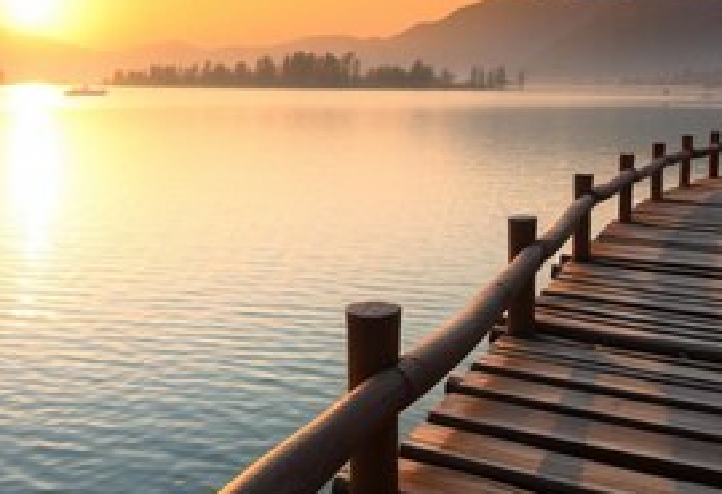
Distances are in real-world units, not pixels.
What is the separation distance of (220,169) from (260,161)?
4980 mm

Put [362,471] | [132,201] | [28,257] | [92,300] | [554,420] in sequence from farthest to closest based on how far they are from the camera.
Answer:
1. [132,201]
2. [28,257]
3. [92,300]
4. [554,420]
5. [362,471]

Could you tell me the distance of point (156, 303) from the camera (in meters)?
17.9

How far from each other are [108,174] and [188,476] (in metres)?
38.2

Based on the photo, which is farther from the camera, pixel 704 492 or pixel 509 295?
pixel 509 295

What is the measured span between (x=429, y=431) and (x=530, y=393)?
993mm

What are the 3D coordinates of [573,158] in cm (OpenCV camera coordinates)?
(1457, -607, 5378)

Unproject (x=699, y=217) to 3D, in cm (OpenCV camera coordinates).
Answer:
(581, -52, 1345)

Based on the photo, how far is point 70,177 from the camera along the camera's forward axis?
4436 cm

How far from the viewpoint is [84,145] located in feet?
230

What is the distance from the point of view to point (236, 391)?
12.4 m

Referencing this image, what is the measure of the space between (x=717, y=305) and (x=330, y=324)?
30.1ft

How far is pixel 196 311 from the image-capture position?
55.8ft

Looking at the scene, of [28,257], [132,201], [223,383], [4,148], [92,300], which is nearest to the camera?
[223,383]

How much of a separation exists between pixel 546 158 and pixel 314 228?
3025 cm

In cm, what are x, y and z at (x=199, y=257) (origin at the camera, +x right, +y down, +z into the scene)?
(-443, 25, 2256)

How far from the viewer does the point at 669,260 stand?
1002 cm

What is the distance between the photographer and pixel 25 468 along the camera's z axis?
1002cm

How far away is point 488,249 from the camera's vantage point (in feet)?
77.0

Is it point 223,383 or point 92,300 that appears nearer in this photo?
point 223,383

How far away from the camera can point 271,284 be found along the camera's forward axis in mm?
19321

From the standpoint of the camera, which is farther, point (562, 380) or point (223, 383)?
point (223, 383)

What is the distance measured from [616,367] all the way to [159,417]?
724cm
